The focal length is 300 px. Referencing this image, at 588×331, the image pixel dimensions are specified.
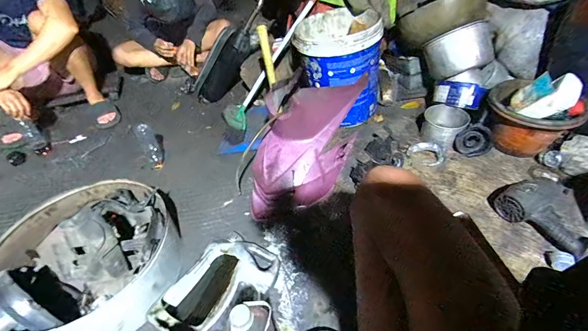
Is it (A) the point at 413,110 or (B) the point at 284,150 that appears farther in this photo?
(A) the point at 413,110

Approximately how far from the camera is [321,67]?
3.358ft

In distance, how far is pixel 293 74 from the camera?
52.95 inches

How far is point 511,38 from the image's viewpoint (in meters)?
1.049

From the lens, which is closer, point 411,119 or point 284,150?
point 284,150

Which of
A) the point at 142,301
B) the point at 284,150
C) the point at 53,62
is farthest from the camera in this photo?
the point at 53,62

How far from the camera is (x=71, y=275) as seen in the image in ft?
2.590

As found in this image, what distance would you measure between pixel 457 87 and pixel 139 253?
1132 millimetres

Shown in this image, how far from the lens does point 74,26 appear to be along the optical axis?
1.130m

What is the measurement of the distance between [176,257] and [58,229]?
0.289 meters

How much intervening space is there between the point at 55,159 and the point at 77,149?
0.087 m

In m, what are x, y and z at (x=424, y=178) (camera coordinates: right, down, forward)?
(0.418, 0.042, 0.959)

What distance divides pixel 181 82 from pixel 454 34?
4.298ft

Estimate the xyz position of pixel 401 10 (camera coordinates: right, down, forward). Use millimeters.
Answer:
(396, -569, 1095)

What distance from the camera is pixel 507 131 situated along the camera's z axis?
3.003ft

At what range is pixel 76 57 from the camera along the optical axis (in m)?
1.313

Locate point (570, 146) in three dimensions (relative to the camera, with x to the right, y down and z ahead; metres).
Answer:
(0.841, -0.057, 0.910)

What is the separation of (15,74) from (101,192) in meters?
0.584

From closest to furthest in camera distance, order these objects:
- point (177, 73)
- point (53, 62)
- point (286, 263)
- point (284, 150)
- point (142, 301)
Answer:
point (142, 301)
point (286, 263)
point (284, 150)
point (53, 62)
point (177, 73)

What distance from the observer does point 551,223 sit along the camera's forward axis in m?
0.746

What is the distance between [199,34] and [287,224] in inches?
52.06

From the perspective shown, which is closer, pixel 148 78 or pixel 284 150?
pixel 284 150

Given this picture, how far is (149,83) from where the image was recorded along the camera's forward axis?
5.504ft
